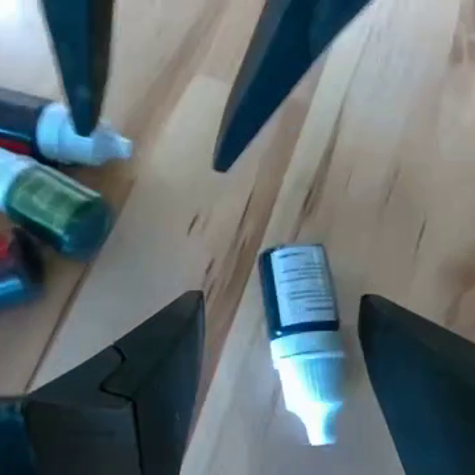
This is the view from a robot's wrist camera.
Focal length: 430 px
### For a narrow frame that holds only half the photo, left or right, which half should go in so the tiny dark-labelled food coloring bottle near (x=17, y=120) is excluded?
Right.

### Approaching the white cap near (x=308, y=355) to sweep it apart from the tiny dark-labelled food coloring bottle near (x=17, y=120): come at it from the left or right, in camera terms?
Left.

